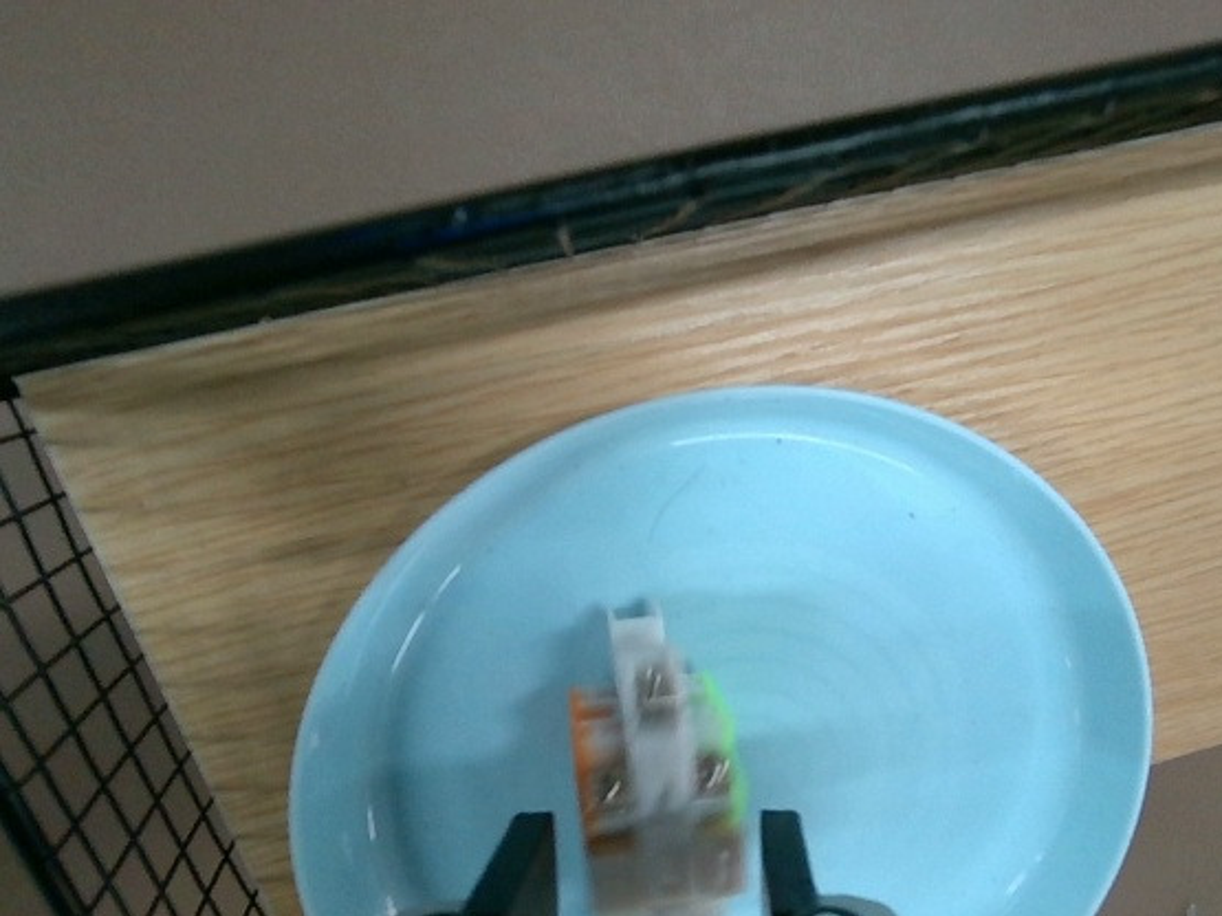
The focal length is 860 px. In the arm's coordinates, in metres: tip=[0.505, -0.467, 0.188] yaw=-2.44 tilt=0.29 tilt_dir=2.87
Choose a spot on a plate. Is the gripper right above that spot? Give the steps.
Plate: at (908, 617)
Where the gripper would land: (658, 860)
Offset right in the image ≈ 0.061 m
Offset up in the image ≈ 0.032 m
Image right, in the arm's axes = (cos(yaw), sin(yaw)) = (cos(-2.44), sin(-2.44)) = (-0.764, -0.645)
Image up, in the arm's axes = (-sin(yaw), cos(yaw)) = (0.645, -0.764)
Move = offset right × image right + offset up × image up = 0.061 × (-0.764, -0.645) + 0.032 × (0.645, -0.764) = (-0.026, -0.064) m
Goal = tip + move = (0.505, -0.467) + (-0.026, -0.064) = (0.479, -0.531) m
Distance to move = √((-0.026)² + (-0.064)²) = 0.069 m
Lined up (within 0.02 m)? 0.069 ≥ 0.02, so no
